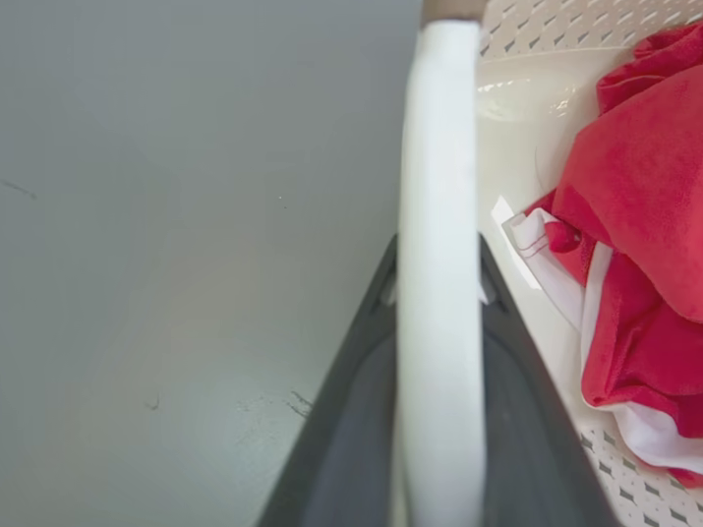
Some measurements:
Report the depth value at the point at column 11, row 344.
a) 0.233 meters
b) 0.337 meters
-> a)
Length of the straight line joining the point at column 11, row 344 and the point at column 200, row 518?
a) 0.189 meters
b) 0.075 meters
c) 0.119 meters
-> c)
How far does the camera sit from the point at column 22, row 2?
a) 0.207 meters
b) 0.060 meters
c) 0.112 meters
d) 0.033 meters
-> a)
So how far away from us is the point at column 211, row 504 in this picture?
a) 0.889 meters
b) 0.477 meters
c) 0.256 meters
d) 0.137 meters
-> c)
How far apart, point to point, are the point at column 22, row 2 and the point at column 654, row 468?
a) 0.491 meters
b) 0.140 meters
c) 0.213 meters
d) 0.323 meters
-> d)
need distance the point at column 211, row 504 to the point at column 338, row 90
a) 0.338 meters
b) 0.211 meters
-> b)
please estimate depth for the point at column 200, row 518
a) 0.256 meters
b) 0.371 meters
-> a)
